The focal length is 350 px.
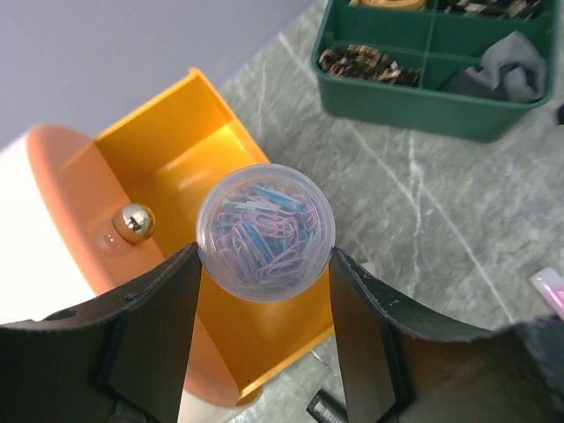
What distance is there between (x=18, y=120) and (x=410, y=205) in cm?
41.0

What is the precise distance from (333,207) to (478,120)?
17.6 centimetres

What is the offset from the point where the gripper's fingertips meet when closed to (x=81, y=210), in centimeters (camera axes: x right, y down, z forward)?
(-9.4, -1.9, 2.3)

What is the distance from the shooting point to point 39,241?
0.151 m

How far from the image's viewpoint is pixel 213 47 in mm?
428

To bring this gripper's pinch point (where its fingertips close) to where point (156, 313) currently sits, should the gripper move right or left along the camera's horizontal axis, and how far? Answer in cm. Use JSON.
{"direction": "left", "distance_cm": 2.7}

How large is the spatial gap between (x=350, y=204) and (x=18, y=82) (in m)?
0.346

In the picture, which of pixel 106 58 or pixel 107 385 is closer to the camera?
pixel 107 385

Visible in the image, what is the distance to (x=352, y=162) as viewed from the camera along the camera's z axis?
41.6 centimetres

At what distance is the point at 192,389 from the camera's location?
0.523ft

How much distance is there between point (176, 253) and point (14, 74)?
0.291 m

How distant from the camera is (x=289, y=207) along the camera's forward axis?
149 mm

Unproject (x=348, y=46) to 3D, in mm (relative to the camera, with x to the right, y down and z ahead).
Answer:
(77, -190, 389)

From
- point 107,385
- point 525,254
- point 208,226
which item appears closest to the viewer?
point 107,385

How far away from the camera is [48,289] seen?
0.145 metres

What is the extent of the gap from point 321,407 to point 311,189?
0.265 metres

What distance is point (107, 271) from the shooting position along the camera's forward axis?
155 millimetres

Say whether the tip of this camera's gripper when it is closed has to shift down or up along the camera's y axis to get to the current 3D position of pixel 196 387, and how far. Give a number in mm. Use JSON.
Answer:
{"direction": "down", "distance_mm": 64}

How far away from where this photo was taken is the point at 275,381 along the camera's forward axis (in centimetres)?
35.2

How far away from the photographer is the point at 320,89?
394mm

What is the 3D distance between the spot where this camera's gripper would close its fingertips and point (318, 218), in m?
0.027

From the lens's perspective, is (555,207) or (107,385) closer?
(107,385)

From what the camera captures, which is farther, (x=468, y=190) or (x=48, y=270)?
(x=468, y=190)

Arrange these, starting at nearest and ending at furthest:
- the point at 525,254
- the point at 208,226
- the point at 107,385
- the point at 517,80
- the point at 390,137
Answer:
the point at 107,385
the point at 208,226
the point at 517,80
the point at 525,254
the point at 390,137

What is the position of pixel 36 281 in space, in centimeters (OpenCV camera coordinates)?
(-10.4, 2.9, 14.6)

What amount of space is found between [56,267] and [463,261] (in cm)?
36.4

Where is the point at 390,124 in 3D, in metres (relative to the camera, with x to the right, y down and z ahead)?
(0.133, -0.108, 0.417)
